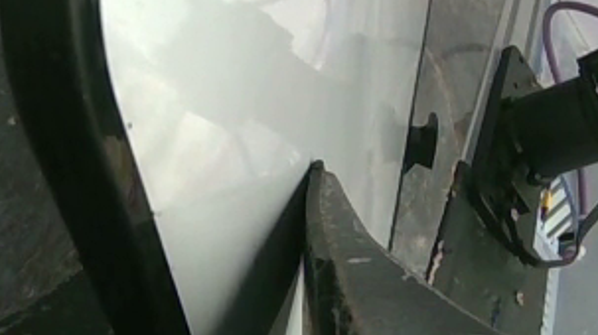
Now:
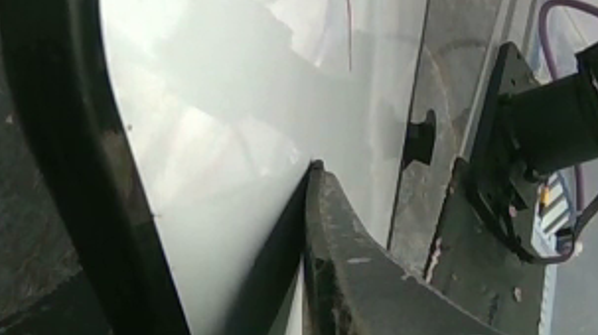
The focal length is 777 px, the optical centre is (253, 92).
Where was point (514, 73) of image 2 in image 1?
[516, 77]
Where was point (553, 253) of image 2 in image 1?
[556, 256]
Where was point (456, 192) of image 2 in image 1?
[458, 195]
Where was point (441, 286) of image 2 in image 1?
[442, 288]
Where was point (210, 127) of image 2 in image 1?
[209, 130]
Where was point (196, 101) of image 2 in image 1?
[195, 99]
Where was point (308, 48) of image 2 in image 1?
[308, 51]
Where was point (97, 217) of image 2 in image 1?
on the gripper
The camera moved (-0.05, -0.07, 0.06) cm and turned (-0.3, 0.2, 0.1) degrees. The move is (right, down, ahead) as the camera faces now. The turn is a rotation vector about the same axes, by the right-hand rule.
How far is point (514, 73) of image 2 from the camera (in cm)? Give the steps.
Same point in image 1: (516, 77)
Lens distortion: small
With the camera's turn undone = (516, 77) rotated by (0.3, -0.2, -0.1) degrees = (513, 72)
Parallax in x = 513 - 514 = -1 px, too small to triangulate
Estimated depth ≈ 62.2 cm
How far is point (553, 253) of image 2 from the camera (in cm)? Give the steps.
Same point in image 1: (556, 256)
Lens distortion: small
With the camera's turn undone = (556, 256) rotated by (0.3, -0.2, -0.1) degrees = (553, 251)
Parallax in y = 251 - 253 = -2 px, too small to triangulate
Estimated depth ≈ 55.9 cm
